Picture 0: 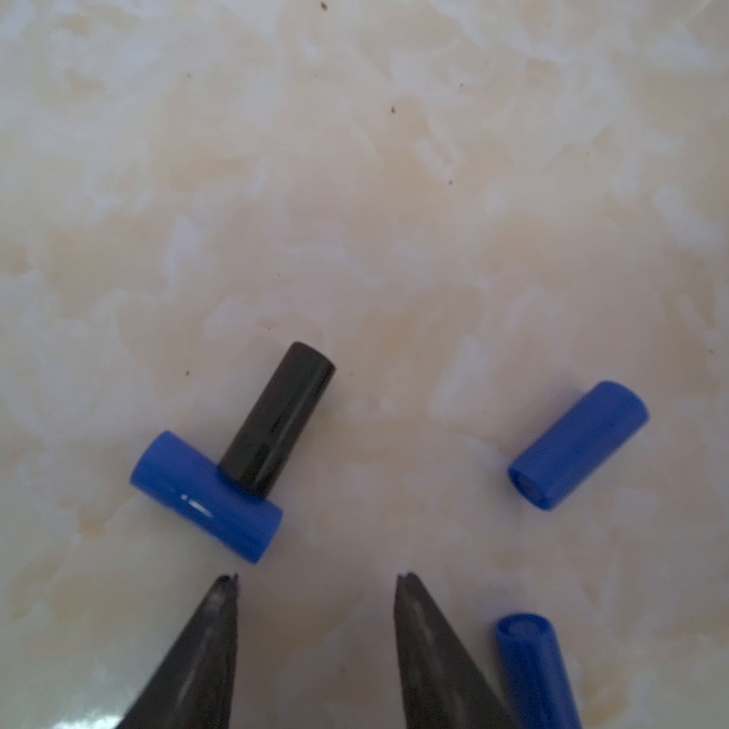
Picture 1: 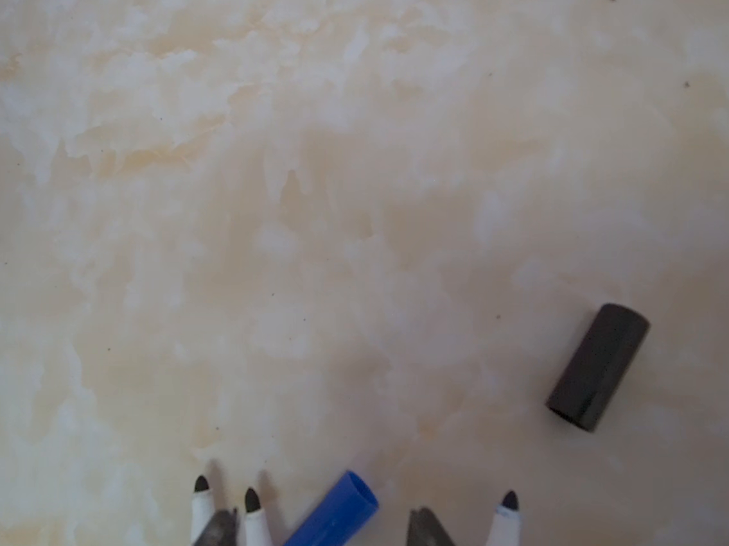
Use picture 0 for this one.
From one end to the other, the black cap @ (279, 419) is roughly 3 cm.
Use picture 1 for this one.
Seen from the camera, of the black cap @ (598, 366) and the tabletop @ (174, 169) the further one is the tabletop.
